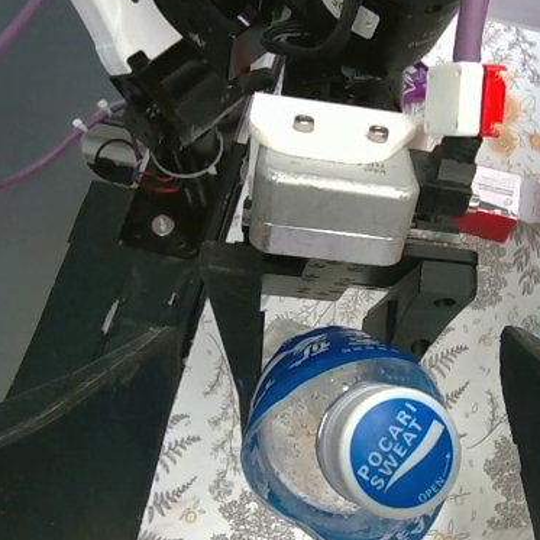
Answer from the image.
- Fingertips to the blue cap at (390,450): how far in centimetres? No need to be exact. Just the number.
= 3
- From the tips of the fingers, how far is it to the bottle at (351,439) in centimetres? No need to be exact. Just the number.
= 3
